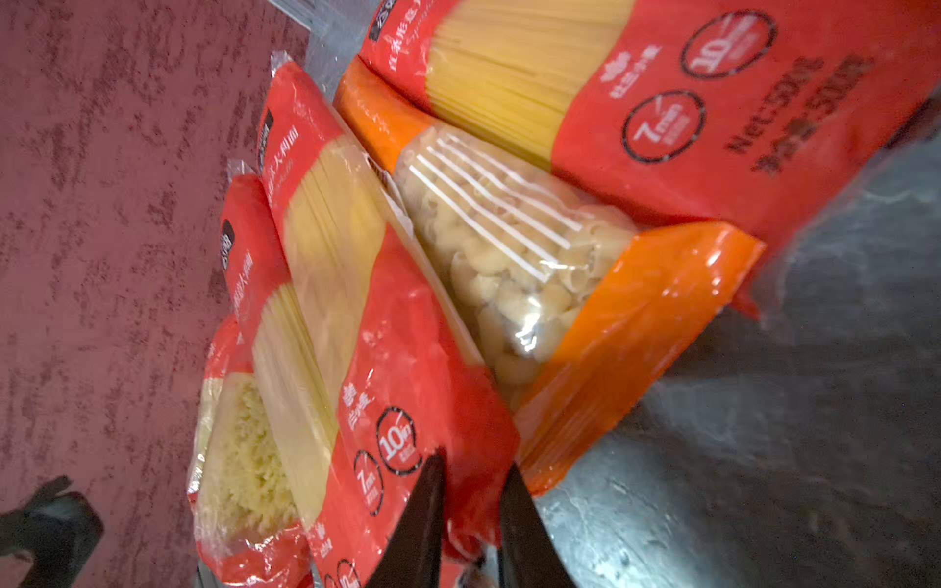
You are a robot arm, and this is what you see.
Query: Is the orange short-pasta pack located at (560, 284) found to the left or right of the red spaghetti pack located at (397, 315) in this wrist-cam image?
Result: right
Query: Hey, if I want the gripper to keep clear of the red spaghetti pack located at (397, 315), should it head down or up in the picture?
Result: down
